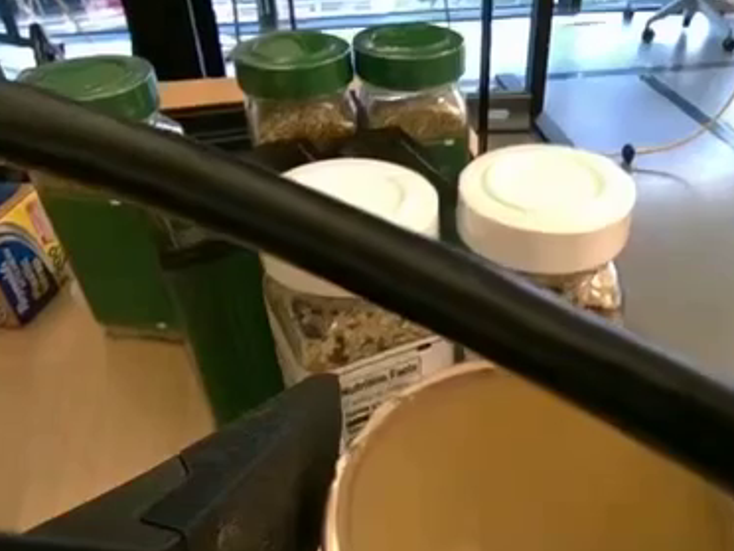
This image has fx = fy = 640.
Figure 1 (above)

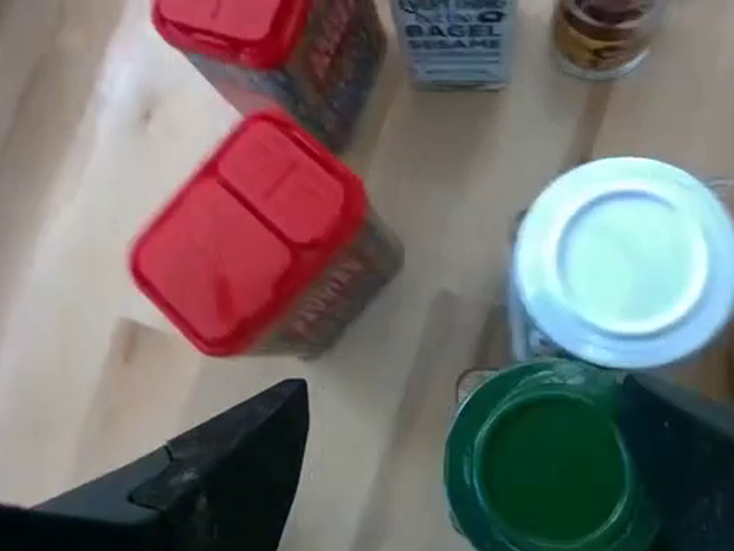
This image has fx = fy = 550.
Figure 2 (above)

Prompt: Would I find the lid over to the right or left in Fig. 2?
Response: left

